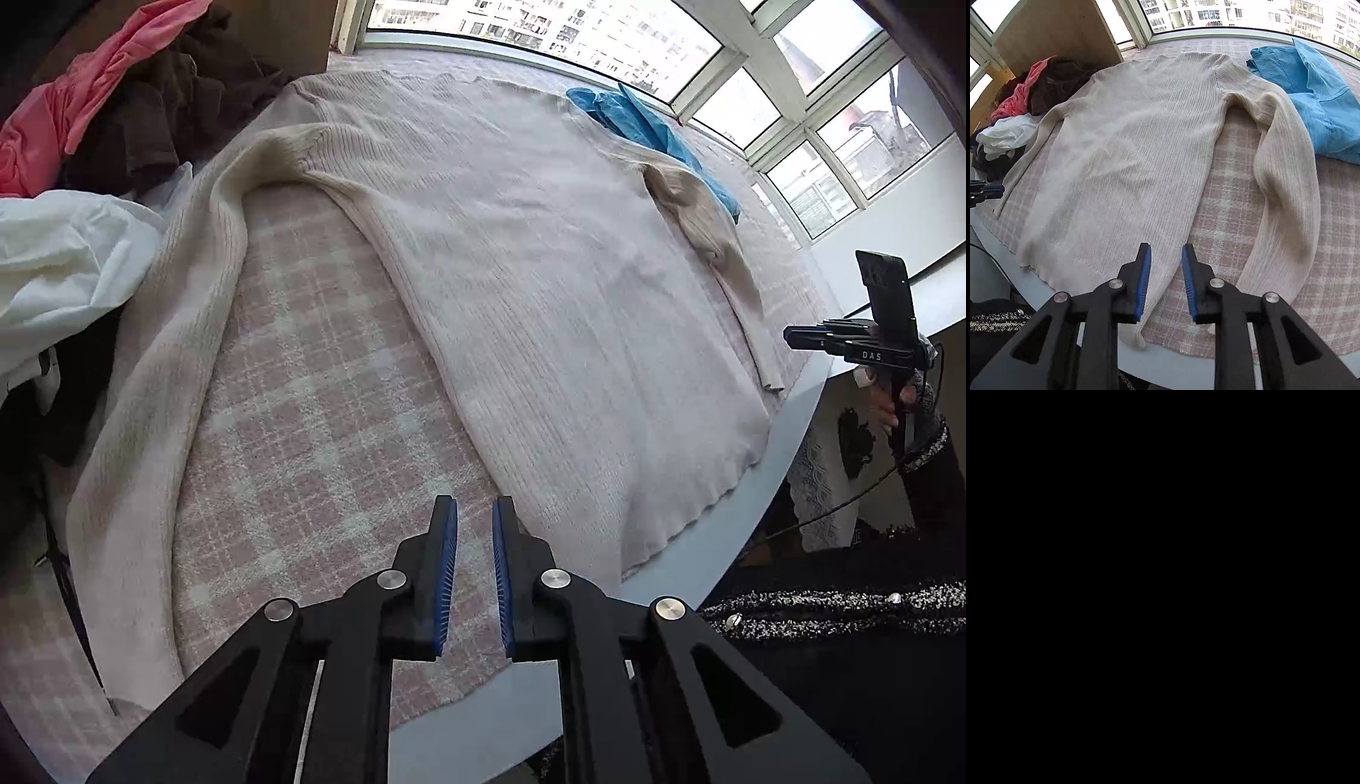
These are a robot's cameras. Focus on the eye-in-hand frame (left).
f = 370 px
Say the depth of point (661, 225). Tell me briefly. The depth is 33.1cm.
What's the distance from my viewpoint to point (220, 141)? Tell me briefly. Approximately 18.8cm.
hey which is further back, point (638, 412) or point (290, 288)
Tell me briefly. My answer is point (638, 412).
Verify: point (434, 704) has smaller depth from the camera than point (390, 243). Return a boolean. True
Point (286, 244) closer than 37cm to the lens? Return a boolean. True
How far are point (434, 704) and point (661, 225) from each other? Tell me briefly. Just about 45.5cm.
